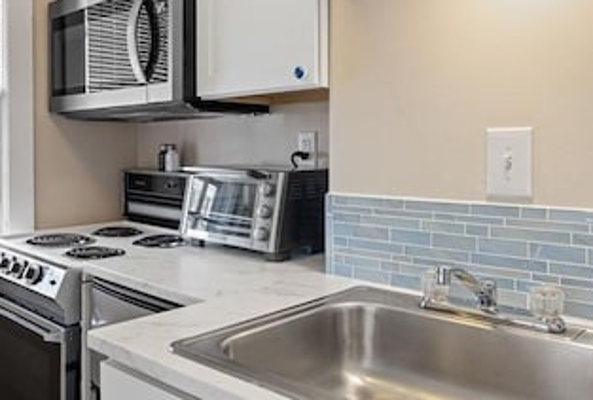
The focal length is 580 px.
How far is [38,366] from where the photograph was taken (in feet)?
5.64

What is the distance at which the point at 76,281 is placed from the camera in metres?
1.63

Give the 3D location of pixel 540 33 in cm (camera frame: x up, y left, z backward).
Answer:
(35, -50, -119)

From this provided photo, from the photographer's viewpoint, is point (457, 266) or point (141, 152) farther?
point (141, 152)

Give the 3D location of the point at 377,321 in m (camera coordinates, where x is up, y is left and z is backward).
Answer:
(-0.26, -0.17, -1.29)

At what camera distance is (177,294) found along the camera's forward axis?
138 cm

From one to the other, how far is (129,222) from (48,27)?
35.8 inches

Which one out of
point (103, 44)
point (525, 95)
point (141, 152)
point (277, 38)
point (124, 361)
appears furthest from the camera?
point (141, 152)

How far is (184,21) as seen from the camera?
179cm

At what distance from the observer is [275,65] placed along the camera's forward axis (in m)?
1.59

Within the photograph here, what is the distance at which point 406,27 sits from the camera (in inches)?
54.1

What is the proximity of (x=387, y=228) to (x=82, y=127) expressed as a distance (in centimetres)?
162

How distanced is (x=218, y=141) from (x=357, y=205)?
3.23 feet

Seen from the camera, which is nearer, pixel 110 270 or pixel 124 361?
pixel 124 361

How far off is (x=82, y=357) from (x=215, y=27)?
1.04 metres

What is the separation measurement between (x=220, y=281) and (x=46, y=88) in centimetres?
138

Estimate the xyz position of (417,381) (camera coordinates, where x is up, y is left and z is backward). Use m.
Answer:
(-0.37, -0.25, -1.23)

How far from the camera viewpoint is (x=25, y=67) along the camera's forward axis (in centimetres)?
224

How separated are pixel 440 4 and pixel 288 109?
84 centimetres

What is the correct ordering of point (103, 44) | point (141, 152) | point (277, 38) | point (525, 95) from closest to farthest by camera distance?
1. point (525, 95)
2. point (277, 38)
3. point (103, 44)
4. point (141, 152)

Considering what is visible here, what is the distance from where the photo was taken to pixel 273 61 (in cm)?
159

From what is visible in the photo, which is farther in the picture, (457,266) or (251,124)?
(251,124)

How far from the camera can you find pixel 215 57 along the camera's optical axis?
1747mm
